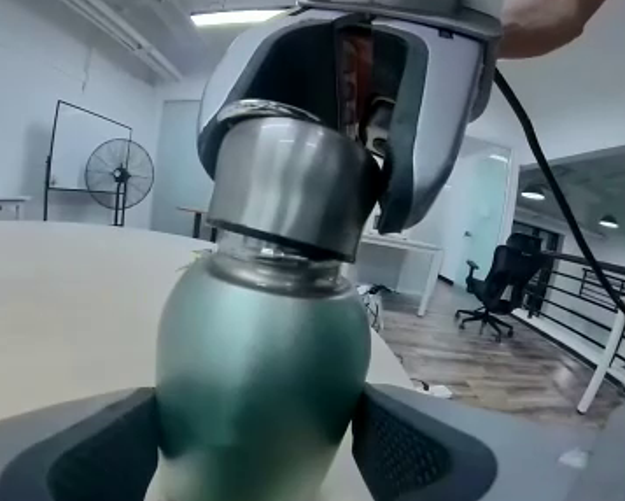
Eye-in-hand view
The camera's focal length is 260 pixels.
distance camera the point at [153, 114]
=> The distance from the camera to the point at [153, 114] is 330.1 cm.
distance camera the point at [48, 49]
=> The distance from the camera to the point at [48, 49] is 140.3 cm.
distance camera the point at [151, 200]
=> The distance from the camera to the point at [151, 200] is 349.7 cm.
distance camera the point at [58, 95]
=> The distance from the camera to the point at [58, 95] is 171.0 cm.
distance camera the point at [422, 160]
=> The distance from the camera to the point at [422, 160] is 10.7 cm.
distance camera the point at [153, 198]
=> The distance from the camera to the point at [153, 198] is 349.5 cm.
